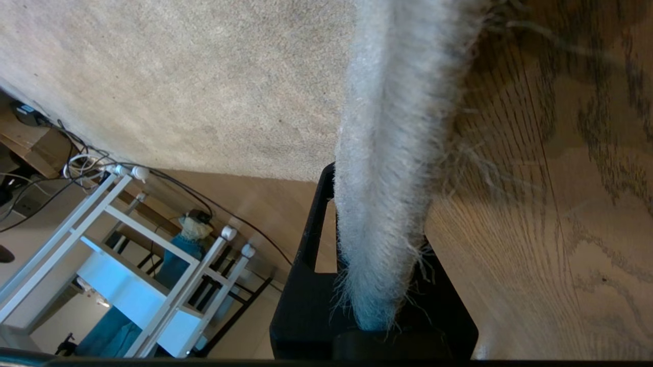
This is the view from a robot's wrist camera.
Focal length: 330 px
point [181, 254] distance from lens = 41 inches
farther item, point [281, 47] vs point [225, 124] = Point [225, 124]
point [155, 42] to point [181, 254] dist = 33 inches
